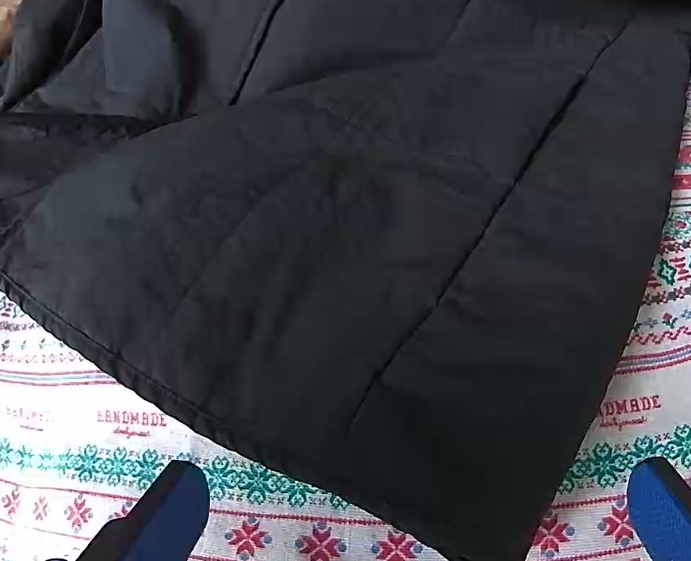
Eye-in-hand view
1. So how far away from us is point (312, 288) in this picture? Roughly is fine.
Looks like 22 cm.
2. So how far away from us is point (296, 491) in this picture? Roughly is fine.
Looks like 20 cm.
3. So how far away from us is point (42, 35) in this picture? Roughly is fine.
Looks like 40 cm.
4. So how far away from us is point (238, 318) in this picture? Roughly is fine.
Looks like 22 cm.
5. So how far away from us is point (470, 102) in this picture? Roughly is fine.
Looks like 29 cm.
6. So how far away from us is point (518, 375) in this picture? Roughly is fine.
Looks like 18 cm.
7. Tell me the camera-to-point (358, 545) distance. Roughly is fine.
19 cm, roughly.
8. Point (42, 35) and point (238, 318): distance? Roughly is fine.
42 cm or so.
